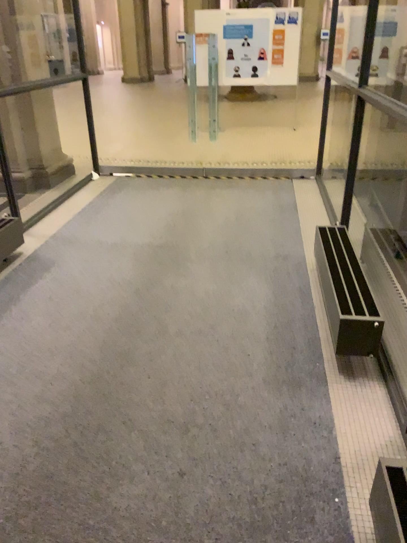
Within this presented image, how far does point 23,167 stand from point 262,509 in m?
4.40

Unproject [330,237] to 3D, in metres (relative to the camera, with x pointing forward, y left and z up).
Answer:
(2.93, -0.83, 0.18)

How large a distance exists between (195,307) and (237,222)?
4.78 feet

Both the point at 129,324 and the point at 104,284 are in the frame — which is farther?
the point at 104,284

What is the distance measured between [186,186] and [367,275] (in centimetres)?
287

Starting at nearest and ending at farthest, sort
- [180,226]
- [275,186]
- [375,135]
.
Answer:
[180,226]
[375,135]
[275,186]

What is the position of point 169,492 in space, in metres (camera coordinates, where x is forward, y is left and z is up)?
(1.62, 0.12, -0.81)

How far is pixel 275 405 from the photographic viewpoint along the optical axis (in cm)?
199

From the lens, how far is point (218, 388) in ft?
6.91

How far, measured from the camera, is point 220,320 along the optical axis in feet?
8.57

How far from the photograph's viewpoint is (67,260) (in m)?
3.37

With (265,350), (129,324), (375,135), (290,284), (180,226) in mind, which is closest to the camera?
(265,350)

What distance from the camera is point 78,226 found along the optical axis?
400cm

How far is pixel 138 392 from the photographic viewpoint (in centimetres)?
208

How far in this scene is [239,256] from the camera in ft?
11.1

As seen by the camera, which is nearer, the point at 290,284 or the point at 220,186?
the point at 290,284

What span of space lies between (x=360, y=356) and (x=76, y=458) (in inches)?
54.8

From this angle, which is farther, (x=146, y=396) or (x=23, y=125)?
(x=23, y=125)

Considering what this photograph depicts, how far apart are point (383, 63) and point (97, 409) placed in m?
4.05

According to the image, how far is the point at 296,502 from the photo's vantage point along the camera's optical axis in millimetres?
1572

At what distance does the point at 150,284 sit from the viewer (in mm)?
3020

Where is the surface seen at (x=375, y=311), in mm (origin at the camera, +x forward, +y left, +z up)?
(2141, -822, -220)

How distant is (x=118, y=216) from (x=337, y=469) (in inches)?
122
